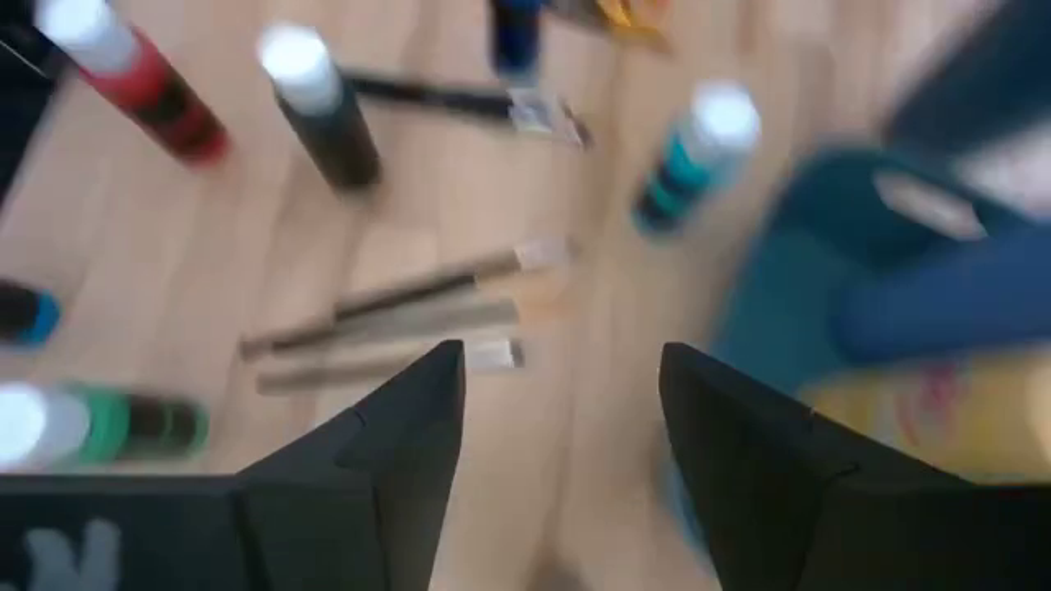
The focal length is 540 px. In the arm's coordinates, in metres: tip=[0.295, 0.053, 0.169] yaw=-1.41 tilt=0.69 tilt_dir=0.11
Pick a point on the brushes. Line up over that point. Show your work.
Brushes: pixel (431, 286)
Spot straight below the gripper: (527, 444)
Offset right in the image ≈ -0.053 m
Offset up in the image ≈ 0.083 m
Image right, in the arm's axes = (cos(yaw), sin(yaw)) = (cos(-1.41), sin(-1.41)) = (0.160, -0.987)
Image up, in the arm's axes = (-sin(yaw), cos(yaw)) = (0.987, 0.160)
Move = offset right · image right + offset up · image up = -0.053 · (0.160, -0.987) + 0.083 · (0.987, 0.160) = (0.073, 0.066) m
New position = tip + move = (0.295, 0.053) + (0.073, 0.066) = (0.368, 0.119) m
Length of the move = √(0.073² + 0.066²) = 0.098 m
Lined up before the move (within 0.02 m)? 0.098 ≥ 0.02, so no
